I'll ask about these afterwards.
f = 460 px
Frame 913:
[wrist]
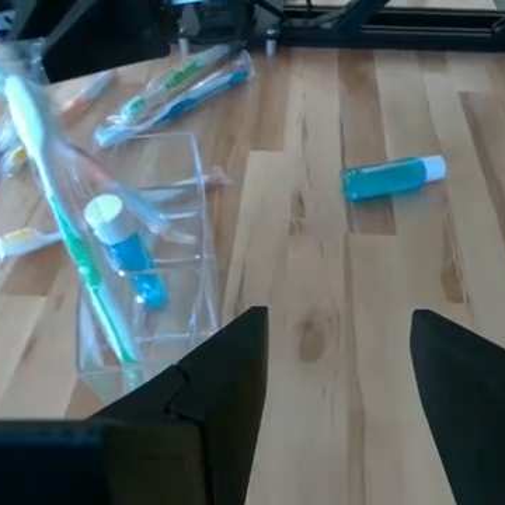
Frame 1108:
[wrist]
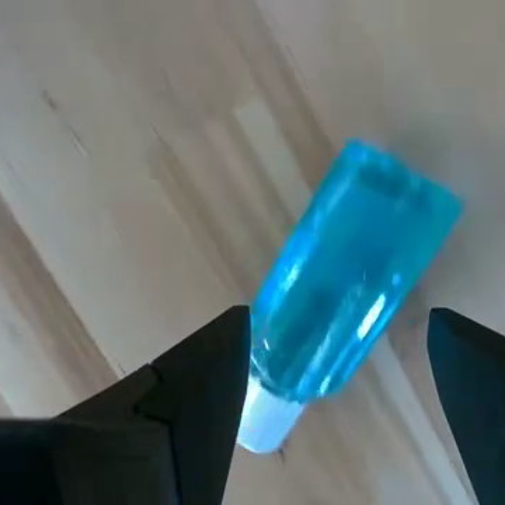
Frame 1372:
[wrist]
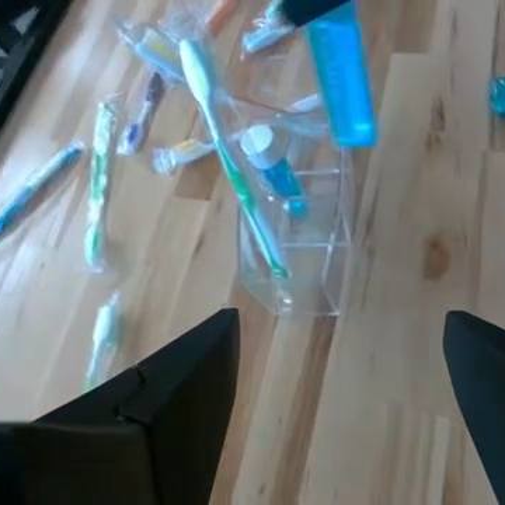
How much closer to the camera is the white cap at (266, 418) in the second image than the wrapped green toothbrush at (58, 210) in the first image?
8.5 cm

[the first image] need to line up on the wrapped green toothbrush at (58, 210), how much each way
Left by 12.5 cm, then up by 0.2 cm

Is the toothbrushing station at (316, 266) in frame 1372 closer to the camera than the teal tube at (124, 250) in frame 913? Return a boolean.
False

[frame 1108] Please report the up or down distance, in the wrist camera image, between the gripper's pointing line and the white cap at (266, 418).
Down by 3.4 cm

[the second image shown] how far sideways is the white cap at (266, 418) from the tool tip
Left by 1.9 cm

